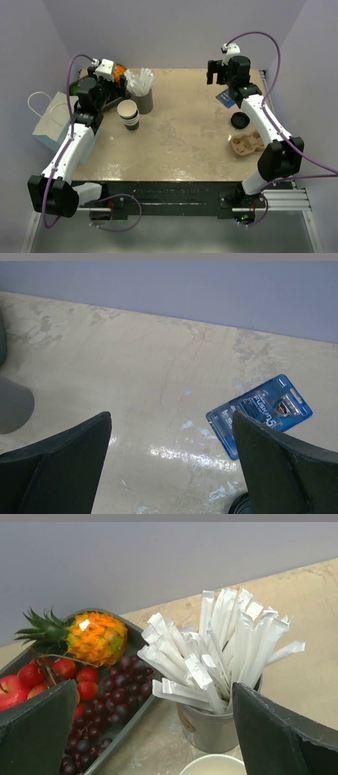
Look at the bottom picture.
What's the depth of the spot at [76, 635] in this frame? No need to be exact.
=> 45 centimetres
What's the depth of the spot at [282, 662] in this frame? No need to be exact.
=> 50 centimetres
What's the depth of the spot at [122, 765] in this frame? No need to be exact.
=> 43 centimetres
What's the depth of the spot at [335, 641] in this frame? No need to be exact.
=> 51 centimetres
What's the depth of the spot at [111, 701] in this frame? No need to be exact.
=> 43 centimetres
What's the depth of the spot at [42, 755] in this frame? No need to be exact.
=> 11 centimetres
